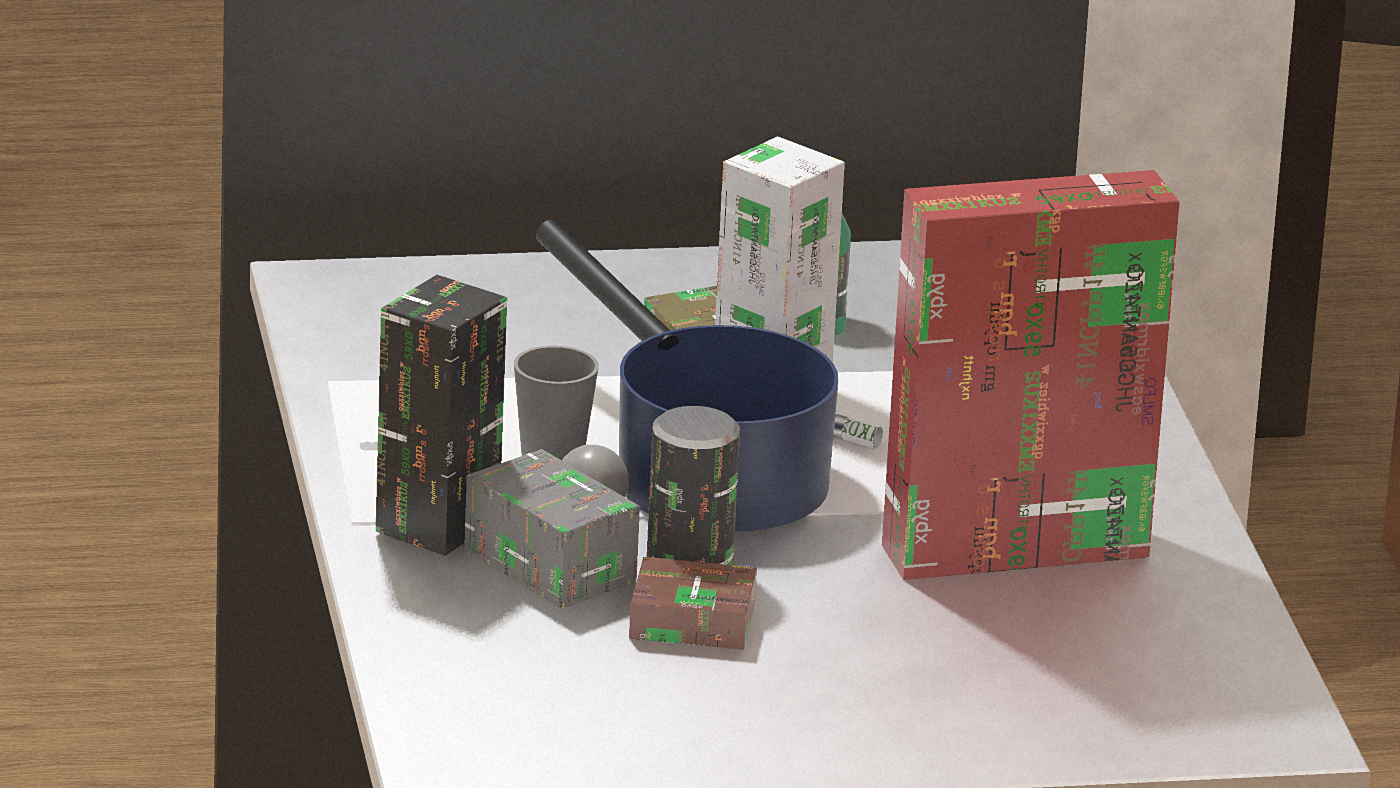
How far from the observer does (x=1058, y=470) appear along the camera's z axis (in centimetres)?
496.8

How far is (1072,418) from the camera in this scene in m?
4.950

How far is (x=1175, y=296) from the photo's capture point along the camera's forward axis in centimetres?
622.5

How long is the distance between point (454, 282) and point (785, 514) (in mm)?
319

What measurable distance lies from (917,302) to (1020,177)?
781 mm

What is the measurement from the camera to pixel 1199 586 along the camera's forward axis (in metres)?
4.988

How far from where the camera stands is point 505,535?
16.208ft

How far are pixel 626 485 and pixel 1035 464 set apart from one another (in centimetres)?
31.8

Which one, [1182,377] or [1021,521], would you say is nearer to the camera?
[1021,521]

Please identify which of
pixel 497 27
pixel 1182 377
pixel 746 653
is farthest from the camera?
pixel 1182 377

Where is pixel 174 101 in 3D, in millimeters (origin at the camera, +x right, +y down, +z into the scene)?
(-614, -342, 7627)

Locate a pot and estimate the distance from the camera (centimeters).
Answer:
(729, 380), 515.2 centimeters

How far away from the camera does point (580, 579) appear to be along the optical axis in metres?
4.912

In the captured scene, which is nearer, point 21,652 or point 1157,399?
point 1157,399

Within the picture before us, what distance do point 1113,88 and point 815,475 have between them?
1160mm

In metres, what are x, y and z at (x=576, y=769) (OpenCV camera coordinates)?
(-0.089, 0.270, 4.696)

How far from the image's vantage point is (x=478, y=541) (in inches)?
195.65

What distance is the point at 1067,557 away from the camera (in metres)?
5.005
